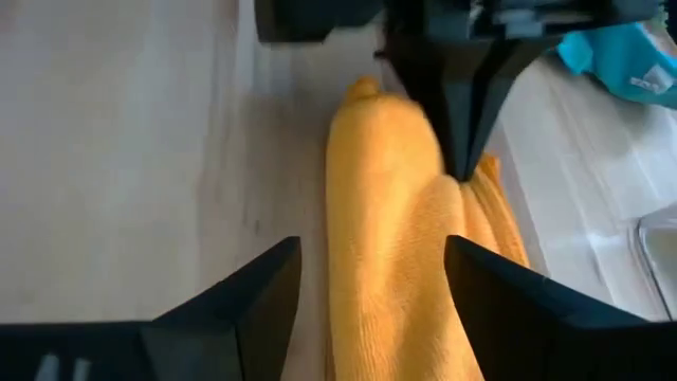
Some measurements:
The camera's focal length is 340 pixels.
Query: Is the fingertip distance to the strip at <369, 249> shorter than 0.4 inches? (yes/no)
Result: no
